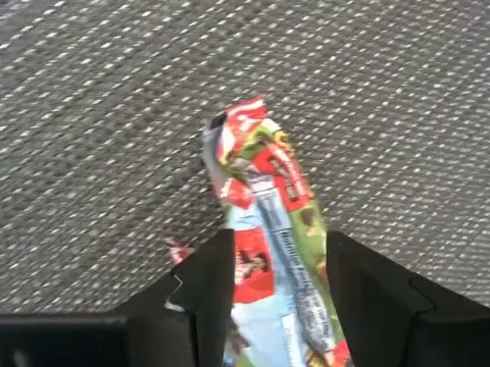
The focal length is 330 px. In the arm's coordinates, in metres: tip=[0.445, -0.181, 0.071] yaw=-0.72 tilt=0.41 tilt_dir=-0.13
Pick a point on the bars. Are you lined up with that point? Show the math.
Bars: at (268, 205)
Going straight down, the gripper lands at: (256, 228)
Gap right in the image ≈ 0.008 m
Gap up in the image ≈ 0.007 m
Image right, in the arm's axes = (cos(yaw), sin(yaw)) = (cos(-0.72), sin(-0.72)) = (0.752, -0.659)
Image up, in the arm's axes = (-sin(yaw), cos(yaw)) = (0.659, 0.752)
Move = gap right × image right + gap up × image up = 0.008 × (0.752, -0.659) + 0.007 × (0.659, 0.752) = (0.011, 0.000) m
Goal = tip + move = (0.445, -0.181) + (0.011, 0.000) = (0.456, -0.181) m
Distance to move = √(0.011² + 0.000²) = 0.011 m
Lined up (within 0.02 m)? 0.011 < 0.02, so yes
